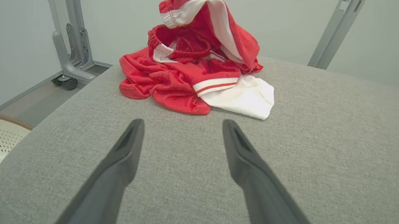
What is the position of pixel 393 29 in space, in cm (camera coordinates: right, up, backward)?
(62.4, 26.7, -67.6)

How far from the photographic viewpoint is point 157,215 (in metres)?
0.175

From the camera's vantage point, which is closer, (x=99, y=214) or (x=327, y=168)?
(x=99, y=214)

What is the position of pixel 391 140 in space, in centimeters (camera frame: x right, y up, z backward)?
(26.3, -3.9, -28.8)

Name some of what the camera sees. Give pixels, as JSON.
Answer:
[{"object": "gathered elastic band", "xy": [157, 41]}]

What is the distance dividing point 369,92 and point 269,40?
16.99 inches

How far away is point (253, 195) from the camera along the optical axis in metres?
0.071

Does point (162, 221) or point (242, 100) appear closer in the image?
point (162, 221)

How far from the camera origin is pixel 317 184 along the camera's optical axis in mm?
219

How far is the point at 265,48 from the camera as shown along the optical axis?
781 mm

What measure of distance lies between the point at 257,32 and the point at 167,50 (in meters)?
0.566

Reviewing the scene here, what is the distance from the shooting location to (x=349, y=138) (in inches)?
10.94

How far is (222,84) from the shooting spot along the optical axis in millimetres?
301

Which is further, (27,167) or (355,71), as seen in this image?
(355,71)

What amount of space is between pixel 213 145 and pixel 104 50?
0.897 metres

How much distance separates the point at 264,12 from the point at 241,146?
754 millimetres

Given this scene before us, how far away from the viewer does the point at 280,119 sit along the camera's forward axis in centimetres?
28.7

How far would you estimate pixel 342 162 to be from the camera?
24.5 cm
